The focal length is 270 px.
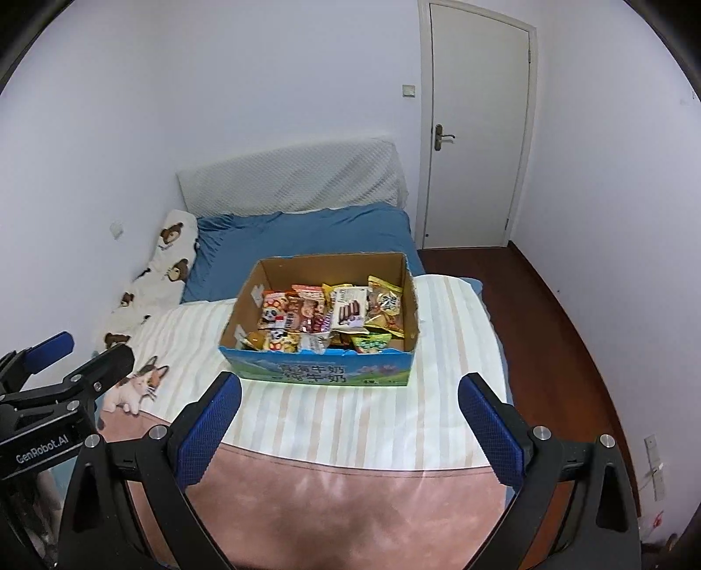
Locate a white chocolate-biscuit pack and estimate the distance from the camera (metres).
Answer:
[348,311], 0.519 metres

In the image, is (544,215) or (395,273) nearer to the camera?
(395,273)

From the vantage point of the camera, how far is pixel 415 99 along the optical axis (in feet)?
4.517

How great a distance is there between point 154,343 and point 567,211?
2.258 metres

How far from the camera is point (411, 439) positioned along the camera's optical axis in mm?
399

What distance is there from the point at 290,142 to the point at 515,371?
200.7cm

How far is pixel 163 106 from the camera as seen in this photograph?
1204 millimetres

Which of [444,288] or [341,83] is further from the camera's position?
[341,83]

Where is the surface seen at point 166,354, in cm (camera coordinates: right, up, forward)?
(-44.0, -13.7, 53.8)

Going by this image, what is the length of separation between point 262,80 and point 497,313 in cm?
218.9

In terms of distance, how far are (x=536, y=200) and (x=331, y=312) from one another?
6.643 feet

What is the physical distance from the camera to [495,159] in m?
1.638

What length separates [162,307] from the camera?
1.119 meters

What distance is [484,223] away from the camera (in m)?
2.036

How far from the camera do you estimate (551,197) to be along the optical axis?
1463 millimetres

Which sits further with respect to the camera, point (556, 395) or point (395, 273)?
point (556, 395)

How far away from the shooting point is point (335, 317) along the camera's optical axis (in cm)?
51.5

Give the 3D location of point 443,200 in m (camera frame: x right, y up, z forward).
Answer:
(0.732, 0.750, 1.898)
